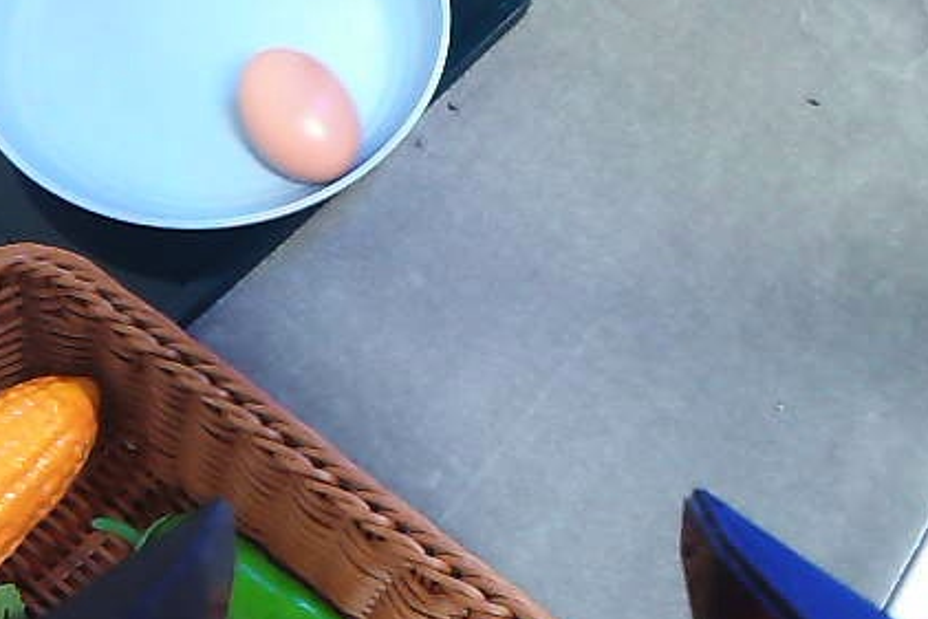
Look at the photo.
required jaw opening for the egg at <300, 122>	48 millimetres
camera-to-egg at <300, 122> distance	405 millimetres
